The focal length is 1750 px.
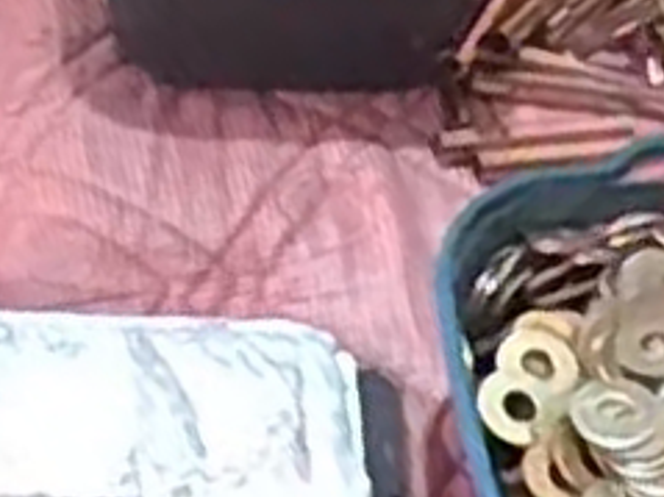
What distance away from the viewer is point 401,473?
1.896 feet

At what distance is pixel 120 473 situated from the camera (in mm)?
528

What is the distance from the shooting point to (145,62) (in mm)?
667

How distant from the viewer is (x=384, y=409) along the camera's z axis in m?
0.586

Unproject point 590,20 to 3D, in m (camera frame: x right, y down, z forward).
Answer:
(0.109, -0.096, 0.732)

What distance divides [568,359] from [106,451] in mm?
141

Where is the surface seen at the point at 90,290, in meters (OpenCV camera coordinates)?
(-0.082, 0.014, 0.599)

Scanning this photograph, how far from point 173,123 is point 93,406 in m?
0.148

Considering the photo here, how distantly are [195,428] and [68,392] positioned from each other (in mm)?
41

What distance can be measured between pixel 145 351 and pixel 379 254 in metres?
0.103

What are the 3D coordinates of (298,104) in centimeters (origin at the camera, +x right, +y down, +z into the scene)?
(-1.3, -5.6, 67.6)

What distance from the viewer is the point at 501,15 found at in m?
0.694

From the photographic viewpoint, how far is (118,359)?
56.3cm

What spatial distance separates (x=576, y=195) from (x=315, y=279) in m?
0.100

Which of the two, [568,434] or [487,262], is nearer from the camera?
[568,434]

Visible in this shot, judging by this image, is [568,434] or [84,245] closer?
[568,434]

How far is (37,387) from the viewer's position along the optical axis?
0.547 metres

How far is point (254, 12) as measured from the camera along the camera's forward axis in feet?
2.098

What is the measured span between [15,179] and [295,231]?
102 mm

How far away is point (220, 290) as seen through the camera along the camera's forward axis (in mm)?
612
